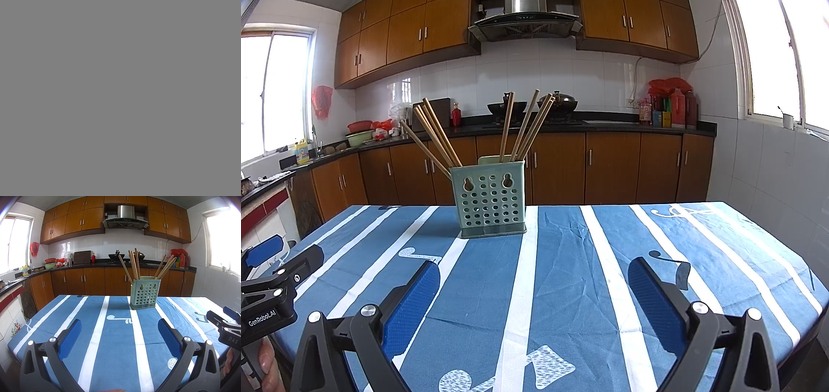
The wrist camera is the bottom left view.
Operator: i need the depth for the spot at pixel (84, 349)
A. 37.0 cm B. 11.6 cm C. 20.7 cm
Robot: C
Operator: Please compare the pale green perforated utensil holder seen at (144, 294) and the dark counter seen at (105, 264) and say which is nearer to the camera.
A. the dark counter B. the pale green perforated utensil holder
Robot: B
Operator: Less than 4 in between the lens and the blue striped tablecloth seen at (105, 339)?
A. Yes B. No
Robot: B
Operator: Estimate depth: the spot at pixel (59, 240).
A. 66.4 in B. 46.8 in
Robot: A
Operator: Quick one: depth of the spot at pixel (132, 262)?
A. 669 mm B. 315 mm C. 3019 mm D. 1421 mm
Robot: B
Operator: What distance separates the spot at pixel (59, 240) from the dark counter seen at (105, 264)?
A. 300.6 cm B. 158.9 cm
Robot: B
